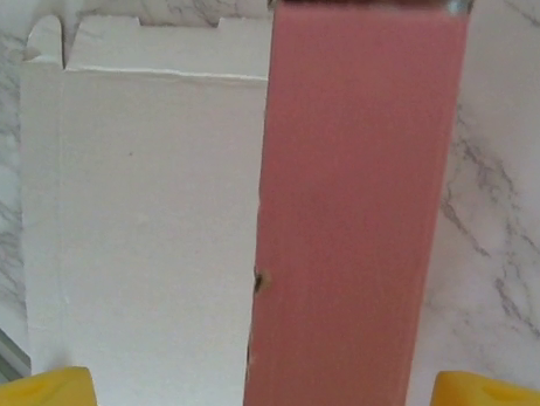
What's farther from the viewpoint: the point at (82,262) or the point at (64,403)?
The point at (82,262).
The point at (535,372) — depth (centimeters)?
19.1 centimeters.
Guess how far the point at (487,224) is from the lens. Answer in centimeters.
18.6 centimeters.
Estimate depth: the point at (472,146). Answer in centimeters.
18.3 centimeters.
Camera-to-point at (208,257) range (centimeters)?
22.5 centimeters.
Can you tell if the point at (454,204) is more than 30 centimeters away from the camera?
No.
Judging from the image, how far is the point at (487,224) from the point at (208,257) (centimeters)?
12.5 centimeters.
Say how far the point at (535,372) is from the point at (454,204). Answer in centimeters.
7.9 centimeters.
